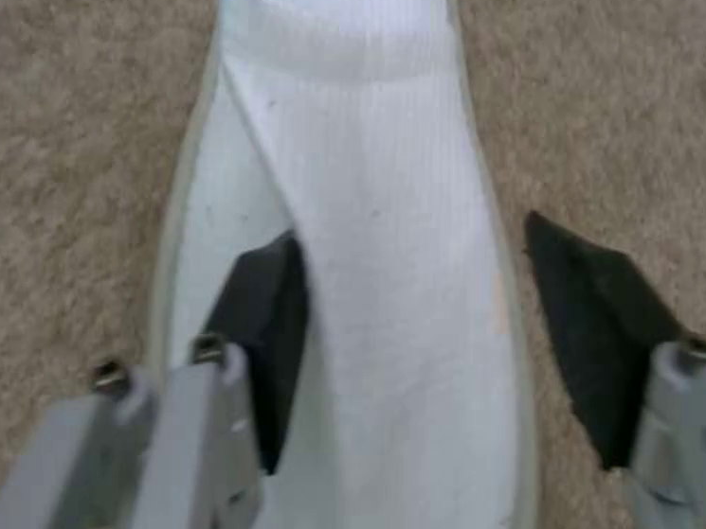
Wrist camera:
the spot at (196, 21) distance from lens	17.6 cm
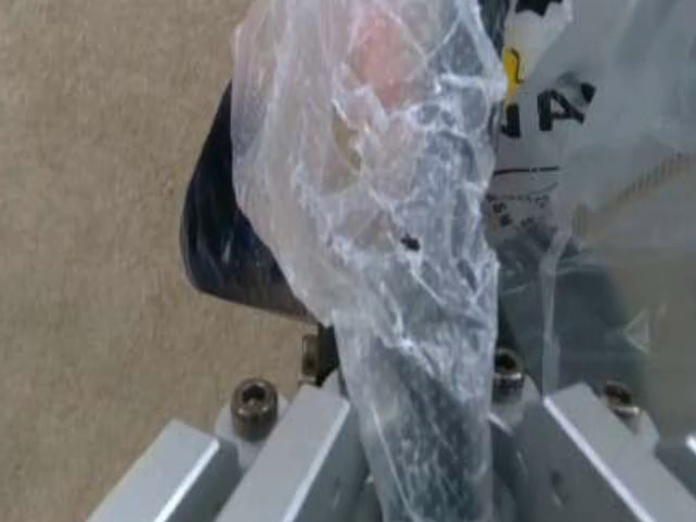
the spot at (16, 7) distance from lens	47.4 cm
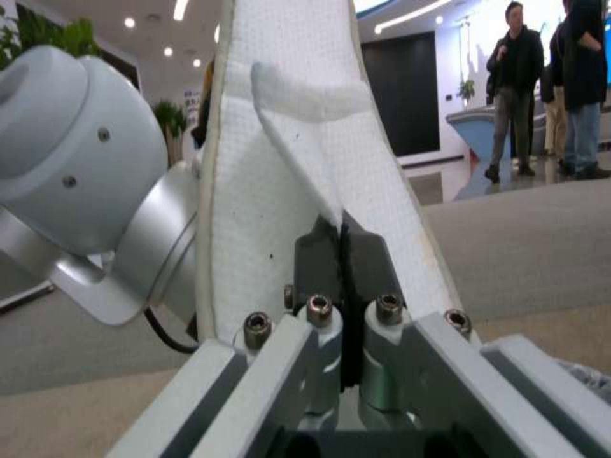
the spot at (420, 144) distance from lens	525.4 cm
